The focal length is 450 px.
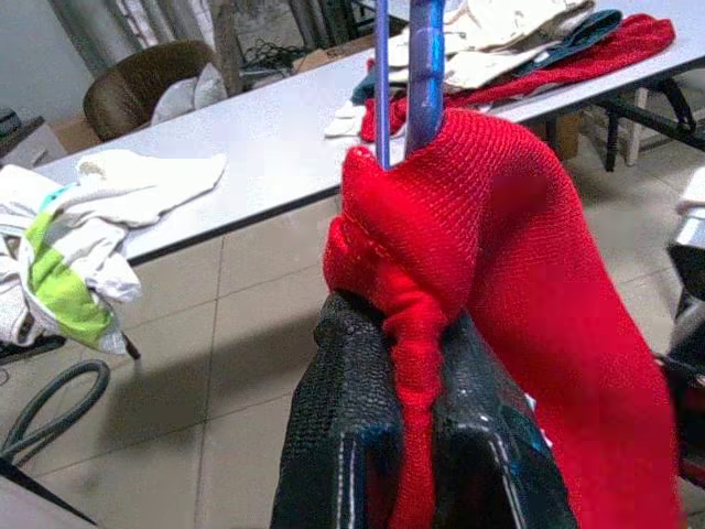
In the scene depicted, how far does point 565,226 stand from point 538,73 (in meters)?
0.714

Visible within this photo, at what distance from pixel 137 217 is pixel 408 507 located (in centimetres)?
76.6

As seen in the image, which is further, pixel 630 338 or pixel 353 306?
pixel 630 338

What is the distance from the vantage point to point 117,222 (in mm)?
716

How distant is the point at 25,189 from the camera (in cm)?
77.2

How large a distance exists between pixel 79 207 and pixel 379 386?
779 mm

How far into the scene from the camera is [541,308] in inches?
4.20

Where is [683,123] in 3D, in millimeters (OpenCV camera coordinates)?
(637, -284, 870)

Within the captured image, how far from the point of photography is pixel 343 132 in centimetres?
80.0

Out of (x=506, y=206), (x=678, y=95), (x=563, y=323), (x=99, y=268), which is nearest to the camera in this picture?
(x=506, y=206)

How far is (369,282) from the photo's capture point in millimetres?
71

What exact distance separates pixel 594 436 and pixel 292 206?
0.597 metres

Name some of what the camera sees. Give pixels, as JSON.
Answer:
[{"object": "blue hanger", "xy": [423, 65]}, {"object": "red cloth", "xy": [497, 222]}]

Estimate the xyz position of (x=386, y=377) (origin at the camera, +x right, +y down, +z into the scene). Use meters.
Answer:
(0.004, 0.016, 0.063)

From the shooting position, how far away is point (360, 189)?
7.0 cm

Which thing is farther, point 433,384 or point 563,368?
point 563,368

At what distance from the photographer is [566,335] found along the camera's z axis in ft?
0.357

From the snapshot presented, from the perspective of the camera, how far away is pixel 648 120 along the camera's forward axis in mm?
962
